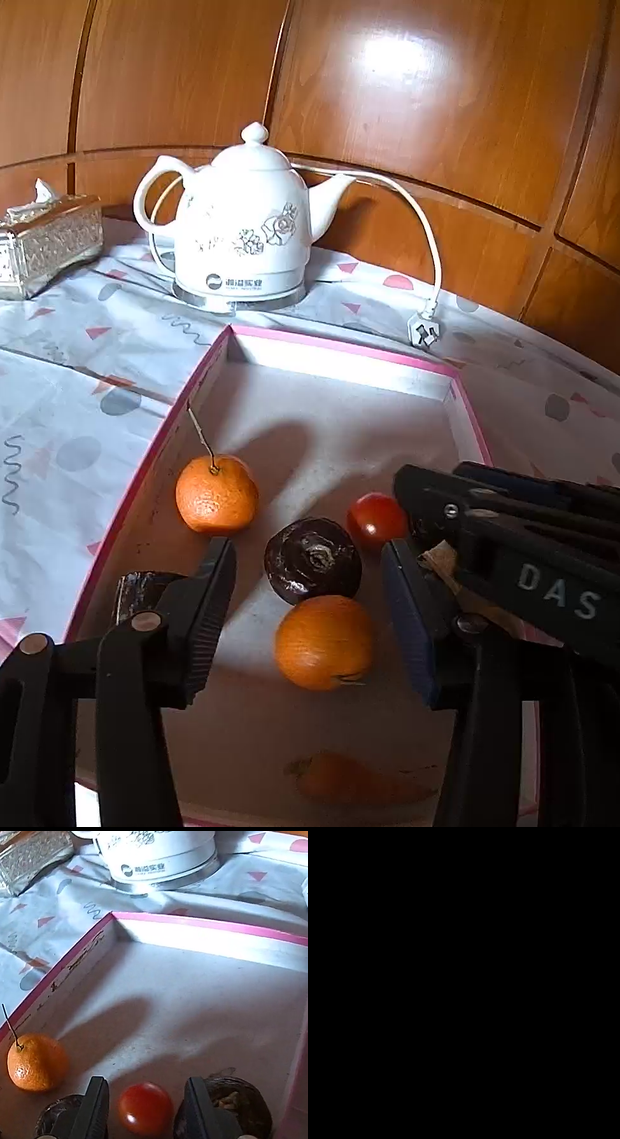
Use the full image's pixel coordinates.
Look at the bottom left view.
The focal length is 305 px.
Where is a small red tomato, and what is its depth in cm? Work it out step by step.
Pixel: (145, 1109)
Edges: (117, 1105), (173, 1113)
Apparent span = √((173 - 117)² + (1113 - 1105)²) = 57 px
Real span ≈ 3.0 cm
Distance from the camera = focal length · real span / apparent span = 305 · 3.0 / 57 = 16.1 cm
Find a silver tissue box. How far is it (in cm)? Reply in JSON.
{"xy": [22, 855], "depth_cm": 45.4}
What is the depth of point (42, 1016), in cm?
23.0
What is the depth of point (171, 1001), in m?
0.22
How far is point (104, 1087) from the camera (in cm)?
11.5
